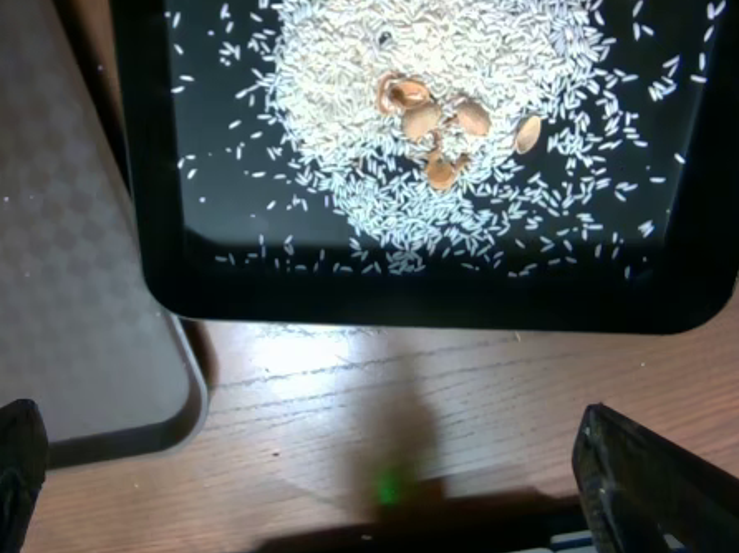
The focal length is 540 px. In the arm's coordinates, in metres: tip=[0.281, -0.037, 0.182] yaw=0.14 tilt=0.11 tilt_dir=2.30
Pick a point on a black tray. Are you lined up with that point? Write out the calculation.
Black tray: at (723, 123)
Where the gripper would land: (328, 197)
Error right in the picture ≈ 0.178 m
Error up in the picture ≈ 0.042 m
Picture right, in the arm's axes = (cos(yaw), sin(yaw)) = (cos(0.14), sin(0.14)) = (0.990, 0.140)
Picture up, in the arm's axes = (-sin(yaw), cos(yaw)) = (-0.140, 0.990)
Move = error right * picture right + error up * picture up = 0.178 * (0.990, 0.140) + 0.042 * (-0.140, 0.990) = (0.170, 0.067) m
New position = tip + move = (0.281, -0.037) + (0.170, 0.067) = (0.451, 0.030) m
Length of the move = sqrt(0.170^2 + 0.067^2) = 0.183 m
Lined up (within 0.02 m)? 0.183 >= 0.02, so no
